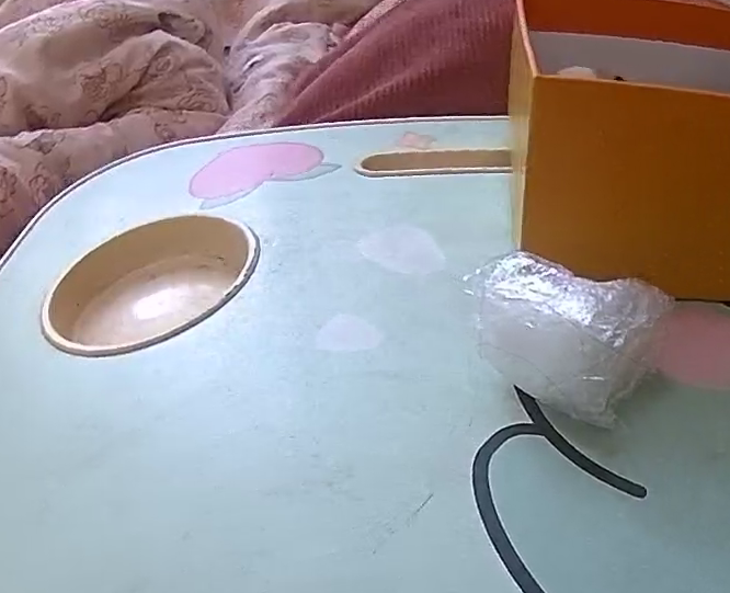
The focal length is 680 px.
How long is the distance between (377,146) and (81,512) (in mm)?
194

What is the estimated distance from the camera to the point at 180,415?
170 mm

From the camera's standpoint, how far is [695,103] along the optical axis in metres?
0.145

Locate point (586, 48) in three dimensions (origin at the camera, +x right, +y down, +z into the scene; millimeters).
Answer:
(82, -104, 254)

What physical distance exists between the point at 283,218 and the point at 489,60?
0.144 m

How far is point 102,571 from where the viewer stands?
135 mm

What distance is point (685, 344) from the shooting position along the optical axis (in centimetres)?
16.9

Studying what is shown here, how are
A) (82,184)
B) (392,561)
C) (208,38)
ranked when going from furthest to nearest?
(208,38), (82,184), (392,561)

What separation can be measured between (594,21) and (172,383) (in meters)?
0.204

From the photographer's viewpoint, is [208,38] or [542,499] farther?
[208,38]

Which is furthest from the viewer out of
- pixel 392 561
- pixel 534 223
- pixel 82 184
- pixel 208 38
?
pixel 208 38

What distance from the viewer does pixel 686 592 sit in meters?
0.111

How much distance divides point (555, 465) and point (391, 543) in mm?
41

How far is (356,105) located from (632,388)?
228 millimetres

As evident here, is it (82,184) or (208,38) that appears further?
(208,38)

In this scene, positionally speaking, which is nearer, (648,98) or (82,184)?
(648,98)

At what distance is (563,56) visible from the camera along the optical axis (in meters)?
0.257

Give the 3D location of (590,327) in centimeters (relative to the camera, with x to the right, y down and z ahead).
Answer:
(4.6, 0.6, 13.3)

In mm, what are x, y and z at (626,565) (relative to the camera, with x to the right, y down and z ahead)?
(51, 53, 119)

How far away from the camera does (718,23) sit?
23.9 centimetres

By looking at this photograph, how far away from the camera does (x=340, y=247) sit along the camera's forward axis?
225mm

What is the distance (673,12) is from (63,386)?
0.839ft

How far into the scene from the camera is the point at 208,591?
128 mm
